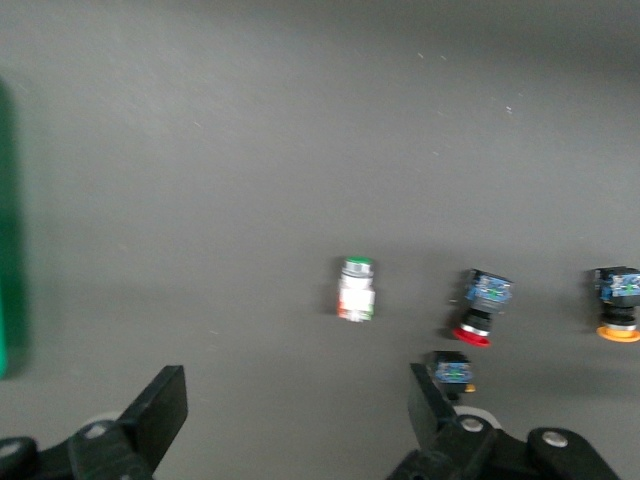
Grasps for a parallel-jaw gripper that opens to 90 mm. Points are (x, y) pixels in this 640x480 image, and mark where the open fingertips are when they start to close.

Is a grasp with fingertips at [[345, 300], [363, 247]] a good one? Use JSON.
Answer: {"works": false, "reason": "finger_hits_object"}

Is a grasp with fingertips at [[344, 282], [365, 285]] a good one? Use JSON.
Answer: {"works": false, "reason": "too_narrow"}

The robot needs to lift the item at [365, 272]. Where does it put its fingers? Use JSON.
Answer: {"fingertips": [[331, 282], [378, 286]]}

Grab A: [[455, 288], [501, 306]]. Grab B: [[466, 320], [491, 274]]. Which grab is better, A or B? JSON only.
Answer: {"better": "A", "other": "too_narrow"}

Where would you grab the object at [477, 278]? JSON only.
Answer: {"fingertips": [[450, 301], [504, 308]]}

